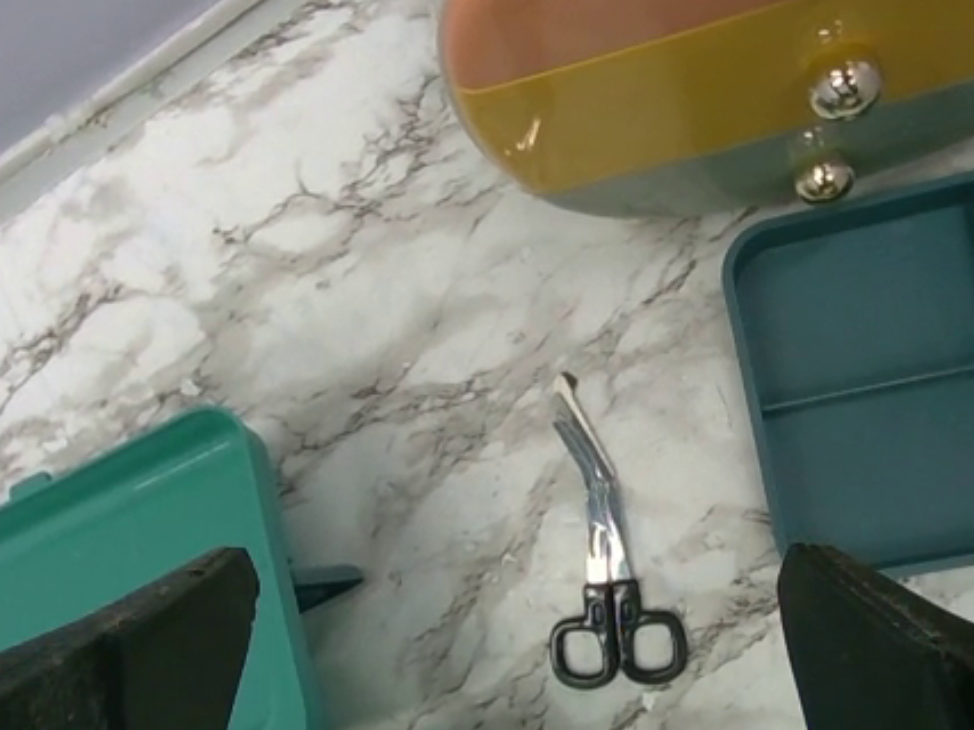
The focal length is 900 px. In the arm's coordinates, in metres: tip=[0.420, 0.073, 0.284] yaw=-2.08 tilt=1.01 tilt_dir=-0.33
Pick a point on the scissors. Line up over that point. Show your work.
Scissors: at (614, 619)
Where the gripper would land: (685, 553)
Offset right in the image ~ -0.033 m
Offset up in the image ~ -0.030 m
Image right, in the arm's axes = (cos(yaw), sin(yaw)) = (cos(-2.08), sin(-2.08)) = (-0.487, -0.873)
Image up, in the arm's axes = (-sin(yaw), cos(yaw)) = (0.873, -0.487)
Move = offset right * image right + offset up * image up = -0.033 * (-0.487, -0.873) + (-0.030) * (0.873, -0.487) = (-0.010, 0.043) m
Goal = tip + move = (0.420, 0.073) + (-0.010, 0.043) = (0.410, 0.116) m
Distance to move = sqrt((-0.010)**2 + 0.043**2) = 0.044 m
Already lined up (within 0.02 m)? 0.044 >= 0.02, so no
